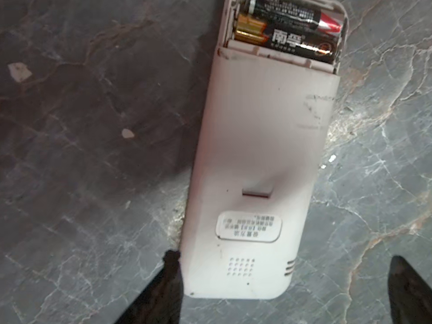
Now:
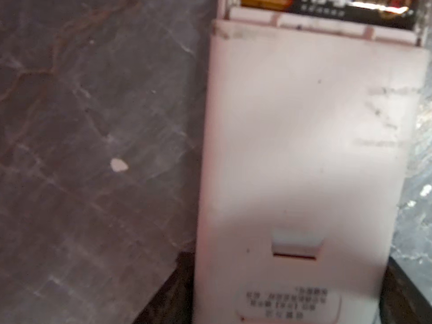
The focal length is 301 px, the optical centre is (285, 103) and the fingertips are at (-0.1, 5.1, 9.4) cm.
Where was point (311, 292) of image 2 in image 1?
[264, 219]
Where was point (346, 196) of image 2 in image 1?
[289, 159]
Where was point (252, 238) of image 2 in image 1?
[230, 182]
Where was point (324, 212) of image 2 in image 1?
[275, 168]
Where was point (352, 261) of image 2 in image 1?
[290, 199]
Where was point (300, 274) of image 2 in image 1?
[258, 207]
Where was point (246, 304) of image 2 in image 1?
[222, 226]
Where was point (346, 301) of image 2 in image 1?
[285, 224]
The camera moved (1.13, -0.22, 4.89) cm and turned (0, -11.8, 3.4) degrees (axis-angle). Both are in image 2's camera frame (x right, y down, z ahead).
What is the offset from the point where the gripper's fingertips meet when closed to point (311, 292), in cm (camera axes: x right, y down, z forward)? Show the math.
Same point in image 1: (264, 219)
Lens distortion: small
Corrected for the turn = (264, 219) rotated by (0, 11.8, -3.4) degrees = (333, 219)
Disparity in y = 219 - 292 = -73 px
Pixels from centre = 219 - 103 = 116 px
Depth = (focal length * move down - pixels from centre * move ahead) / disparity = (301 * (-0.22) - 116 * 4.89) / (-73) = (-66.22 - 567.24) / (-73) = -633.46 / (-73) = 8.7 cm
Right of the camera: about 0.8 cm
Down from the camera: about 5.1 cm
Offset = (right, down, depth) - fingertips = (0.8, 5.1, 8.7) - (-0.1, 5.1, 9.4) = (0.9, 0.0, -0.7) cm
Would the fingertips close on that exact spot? yes
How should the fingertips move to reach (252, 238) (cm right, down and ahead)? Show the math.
Same point in image 1: (230, 182)
Lens distortion: small
Corrected for the turn = (230, 182) rotated by (0, 11.8, -3.4) degrees = (297, 182)
Disparity in y = 182 - 238 = -56 px
Pixels from centre = 182 - 103 = 79 px
Depth = (focal length * move down - pixels from centre * move ahead) / disparity = (301 * (-0.22) - 79 * 4.89) / (-56) = (-66.22 - 386.31) / (-56) = -452.53 / (-56) = 8.1 cm
Right of the camera: about -0.9 cm
Down from the camera: about 3.4 cm
Offset = (right, down, depth) - fingertips = (-0.9, 3.4, 8.1) - (-0.1, 5.1, 9.4) = (-0.8, -1.7, -1.3) cm
Would the fingertips close on that exact spot? no
